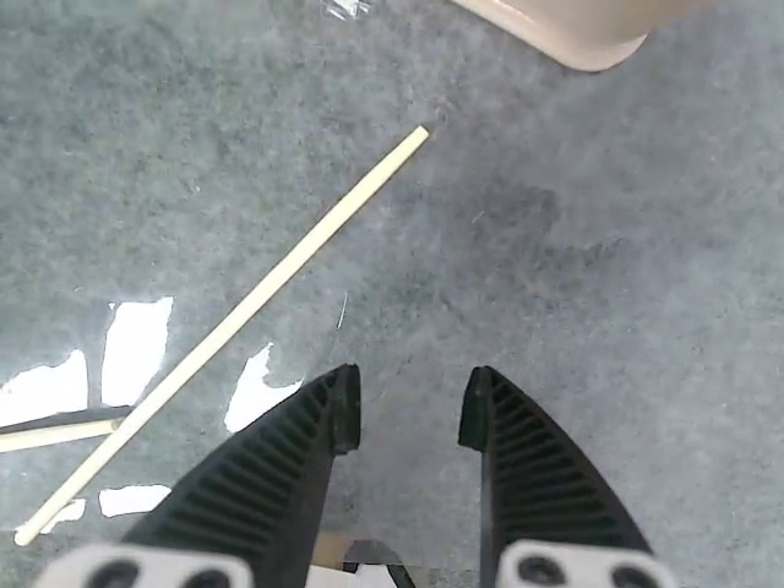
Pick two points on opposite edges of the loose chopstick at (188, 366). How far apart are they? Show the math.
Actual size ≈ 20.1 cm
Endpoints: (16, 542), (424, 128)
Size in pixels = sqrt((424 - 16)^2 + (542 - 128)^2) = 581 px
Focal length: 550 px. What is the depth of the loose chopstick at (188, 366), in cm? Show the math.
Distance = focal length * actual size / size in pixels = 550 * 20.1 / 581 = 19.0 cm
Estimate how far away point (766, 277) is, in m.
0.195
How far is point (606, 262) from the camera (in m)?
0.191
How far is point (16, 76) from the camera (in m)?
0.169
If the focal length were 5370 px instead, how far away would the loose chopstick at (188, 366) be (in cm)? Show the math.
Distance = focal length * actual size / size in pixels = 5370 * 20.1 / 581 = 185.8 cm
